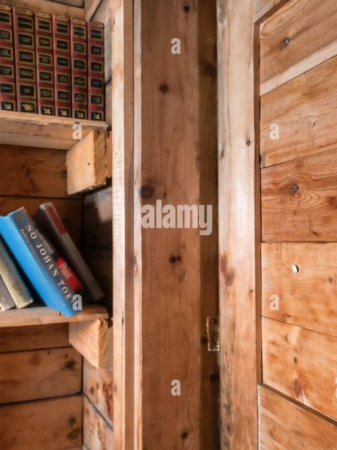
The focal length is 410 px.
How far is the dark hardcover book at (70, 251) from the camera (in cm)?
103.5
